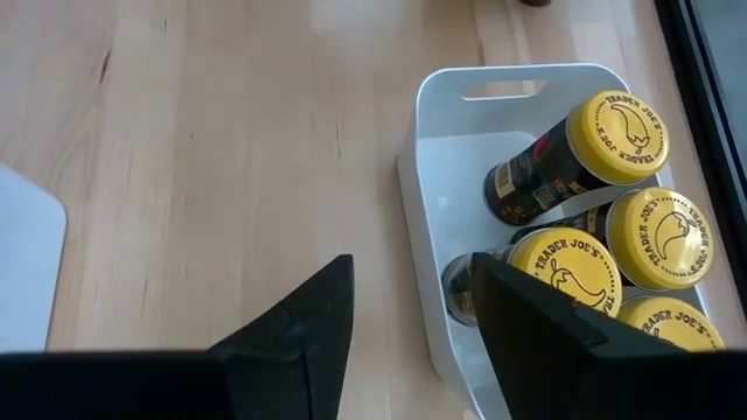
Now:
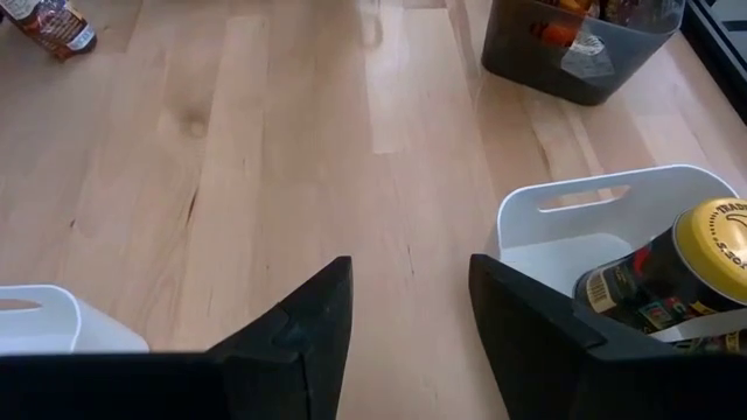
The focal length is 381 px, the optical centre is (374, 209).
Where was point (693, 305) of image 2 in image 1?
[570, 184]
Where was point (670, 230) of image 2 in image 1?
[565, 120]
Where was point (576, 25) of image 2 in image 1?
out of view
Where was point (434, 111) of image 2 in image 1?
out of view
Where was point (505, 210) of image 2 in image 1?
[426, 92]
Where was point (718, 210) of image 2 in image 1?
[607, 100]
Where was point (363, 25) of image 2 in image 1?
out of view
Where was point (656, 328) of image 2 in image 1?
[542, 209]
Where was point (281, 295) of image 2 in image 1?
[206, 164]
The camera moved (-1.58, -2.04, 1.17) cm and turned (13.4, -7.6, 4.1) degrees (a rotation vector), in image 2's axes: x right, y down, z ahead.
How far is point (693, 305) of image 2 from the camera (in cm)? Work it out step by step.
Match in image 1: (570, 184)
Lens distortion: small
With the camera's turn undone = (570, 184) rotated by (-13.4, 7.6, -4.1) degrees = (642, 258)
Disparity in x = 642 − 693 = -51 px
Pixels from centre = 642 − 374 = 268 px
Depth = (focal length × move right − pixels from centre × move ahead) / disparity = (381 × (-1.58) − 268 × 1.17) / (-51) = (-601.98 − 313.56) / (-51) = -915.54 / (-51) = 18.0 cm
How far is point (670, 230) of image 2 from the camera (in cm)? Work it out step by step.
Match in image 1: (565, 120)
Lens distortion: small
With the camera's turn undone = (565, 120) rotated by (-13.4, 7.6, -4.1) degrees = (621, 192)
Disparity in x = 621 − 670 = -49 px
Pixels from centre = 621 − 374 = 247 px
Depth = (focal length × move right − pixels from centre × move ahead) / disparity = (381 × (-1.58) − 247 × 1.17) / (-49) = (-601.98 − 288.99) / (-49) = -890.97 / (-49) = 18.2 cm
